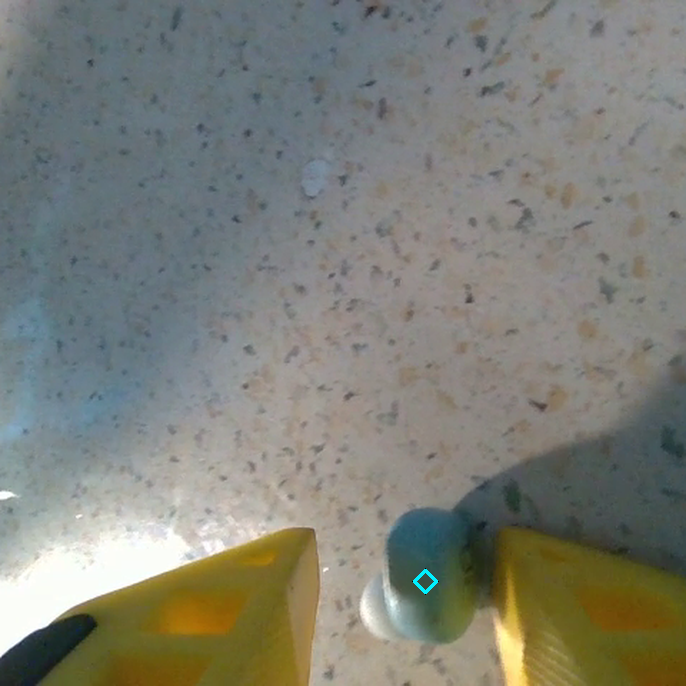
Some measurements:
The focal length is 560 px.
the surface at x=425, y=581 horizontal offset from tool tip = Right: 3 mm.
